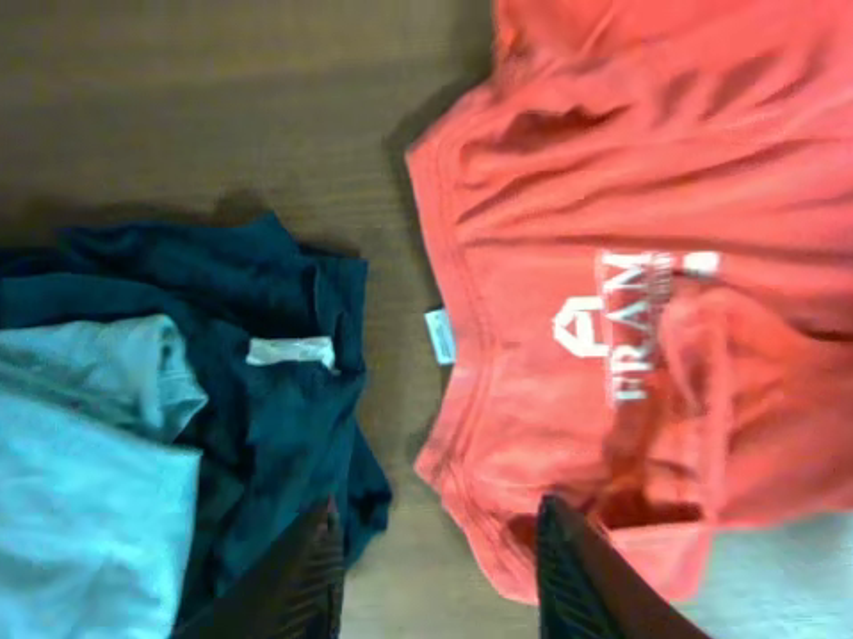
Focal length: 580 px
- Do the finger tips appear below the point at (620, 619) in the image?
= no
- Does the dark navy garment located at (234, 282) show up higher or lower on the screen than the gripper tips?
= higher
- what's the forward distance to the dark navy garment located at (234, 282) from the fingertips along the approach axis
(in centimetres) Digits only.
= 24.5
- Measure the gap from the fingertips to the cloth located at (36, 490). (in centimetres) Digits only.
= 27.8
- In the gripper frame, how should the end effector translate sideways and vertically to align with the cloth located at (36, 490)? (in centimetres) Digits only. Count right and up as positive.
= [-20.0, -12.7]
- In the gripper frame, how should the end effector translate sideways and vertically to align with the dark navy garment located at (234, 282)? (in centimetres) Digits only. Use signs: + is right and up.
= [-12.3, -5.7]
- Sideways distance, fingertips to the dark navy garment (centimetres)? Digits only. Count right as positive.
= -12.3
